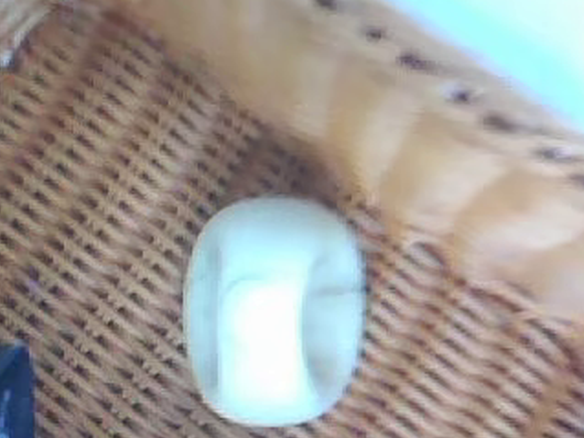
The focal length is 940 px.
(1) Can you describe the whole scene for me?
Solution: A smooth, rounded white object with a bright, glossy surface rests on a brown woven wicker surface. A thicker woven edge in lighter tan runs across the upper right, with a pale bluish area beyond it. The picture is rather blurry, and a bit of something dark shows at the lower left edge.
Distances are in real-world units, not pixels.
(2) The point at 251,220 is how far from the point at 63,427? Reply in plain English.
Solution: About 7.9cm.
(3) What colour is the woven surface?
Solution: Brown, with lighter tan parts
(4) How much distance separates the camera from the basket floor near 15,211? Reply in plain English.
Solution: 27.3cm or so.
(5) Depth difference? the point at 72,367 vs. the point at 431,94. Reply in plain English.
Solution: By about 7.1cm.
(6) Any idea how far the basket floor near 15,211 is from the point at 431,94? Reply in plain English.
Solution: My estimate is 13.5cm.
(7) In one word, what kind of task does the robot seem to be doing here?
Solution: Picking
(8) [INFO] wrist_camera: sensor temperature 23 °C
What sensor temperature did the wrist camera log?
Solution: 23 °C
